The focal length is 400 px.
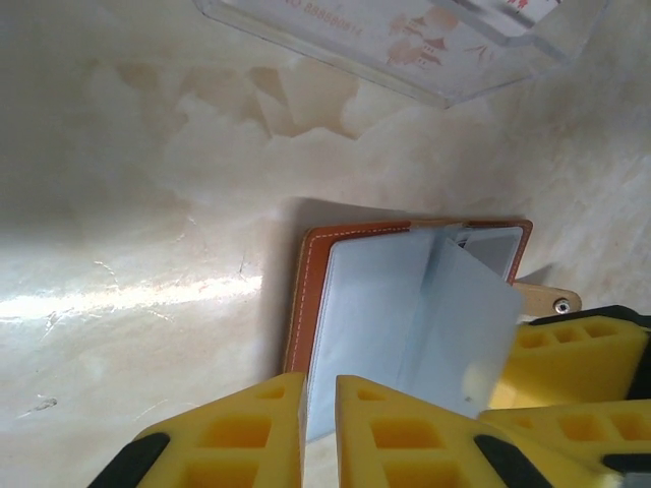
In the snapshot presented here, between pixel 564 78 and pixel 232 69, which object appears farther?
pixel 564 78

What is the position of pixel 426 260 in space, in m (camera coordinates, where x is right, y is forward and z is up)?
(0.049, 0.182, -0.006)

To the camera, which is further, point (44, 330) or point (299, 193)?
point (299, 193)

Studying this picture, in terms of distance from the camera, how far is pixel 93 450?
13.7 cm

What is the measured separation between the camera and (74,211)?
4.24 inches

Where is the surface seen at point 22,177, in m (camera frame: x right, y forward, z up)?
(-0.074, 0.099, 0.017)

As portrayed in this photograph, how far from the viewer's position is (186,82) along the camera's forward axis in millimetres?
111

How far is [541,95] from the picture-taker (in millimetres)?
196

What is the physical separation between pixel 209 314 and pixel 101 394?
43 millimetres

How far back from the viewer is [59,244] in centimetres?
10.8

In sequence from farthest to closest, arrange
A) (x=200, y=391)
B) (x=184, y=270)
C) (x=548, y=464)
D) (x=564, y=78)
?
(x=564, y=78) → (x=200, y=391) → (x=184, y=270) → (x=548, y=464)

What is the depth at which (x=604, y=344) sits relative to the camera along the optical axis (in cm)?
14.1

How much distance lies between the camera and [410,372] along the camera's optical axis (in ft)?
0.629

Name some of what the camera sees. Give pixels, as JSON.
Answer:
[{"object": "clear rack", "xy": [407, 52]}]

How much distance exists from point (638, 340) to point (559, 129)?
125 millimetres

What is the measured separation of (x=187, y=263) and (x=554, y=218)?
22.5 cm

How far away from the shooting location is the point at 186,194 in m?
0.122

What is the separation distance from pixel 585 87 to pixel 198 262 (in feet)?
0.725
